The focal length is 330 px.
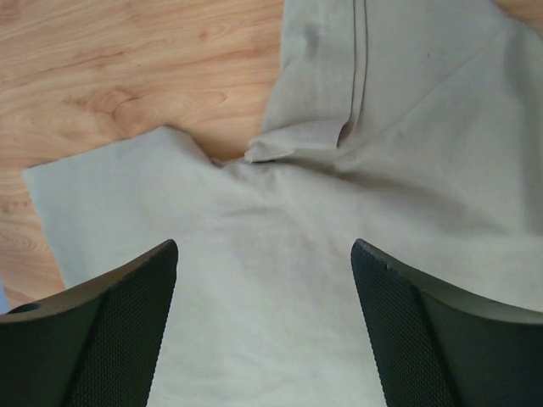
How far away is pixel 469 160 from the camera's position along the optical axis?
7.96 inches

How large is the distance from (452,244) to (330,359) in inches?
5.96

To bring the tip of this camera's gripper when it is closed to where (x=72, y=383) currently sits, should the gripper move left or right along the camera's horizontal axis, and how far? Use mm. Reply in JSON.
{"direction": "left", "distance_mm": 41}

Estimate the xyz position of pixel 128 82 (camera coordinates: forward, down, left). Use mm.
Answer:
(324, -119, 138)

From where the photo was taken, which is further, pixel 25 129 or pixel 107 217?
pixel 25 129

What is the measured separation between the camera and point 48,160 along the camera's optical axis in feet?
1.412

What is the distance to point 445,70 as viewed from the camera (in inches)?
7.71

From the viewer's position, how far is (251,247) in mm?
303

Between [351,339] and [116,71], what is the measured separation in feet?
1.110

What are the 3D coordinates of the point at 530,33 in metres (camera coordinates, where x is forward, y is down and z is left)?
(0.174, -0.090, -0.140)

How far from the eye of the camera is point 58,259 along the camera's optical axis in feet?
1.591

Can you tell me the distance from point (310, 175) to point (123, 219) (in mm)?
243

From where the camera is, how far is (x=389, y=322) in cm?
10.7

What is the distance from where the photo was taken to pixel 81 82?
1.178ft

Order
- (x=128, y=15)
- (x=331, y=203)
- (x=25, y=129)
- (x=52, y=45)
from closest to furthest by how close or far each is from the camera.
(x=331, y=203)
(x=128, y=15)
(x=52, y=45)
(x=25, y=129)

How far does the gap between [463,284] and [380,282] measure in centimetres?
14.6

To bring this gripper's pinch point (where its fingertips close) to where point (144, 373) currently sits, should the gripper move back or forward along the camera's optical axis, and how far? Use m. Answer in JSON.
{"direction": "back", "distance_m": 0.040}

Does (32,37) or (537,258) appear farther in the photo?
(32,37)

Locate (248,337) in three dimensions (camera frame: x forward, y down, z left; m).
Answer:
(0.335, 0.138, 0.020)

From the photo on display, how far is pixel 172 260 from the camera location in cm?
14.0

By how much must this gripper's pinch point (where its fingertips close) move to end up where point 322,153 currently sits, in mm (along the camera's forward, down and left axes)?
(98, -56, -42)

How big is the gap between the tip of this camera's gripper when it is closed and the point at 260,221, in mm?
142

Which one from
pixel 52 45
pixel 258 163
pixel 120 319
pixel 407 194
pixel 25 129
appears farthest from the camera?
pixel 25 129

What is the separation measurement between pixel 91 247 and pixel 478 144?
0.443m

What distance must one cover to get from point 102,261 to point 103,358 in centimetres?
39.2

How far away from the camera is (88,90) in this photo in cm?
35.6

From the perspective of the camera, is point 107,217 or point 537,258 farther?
point 107,217
